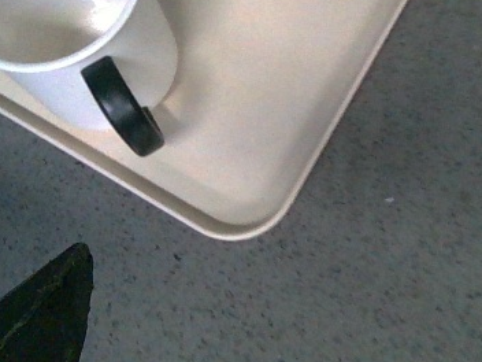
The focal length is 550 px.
Aligning the TCP with the mug near (56, 3) requires a shift to the left.
Only counting the approach direction, the mug near (56, 3) is forward of the fingertip plane by 0.248 m.
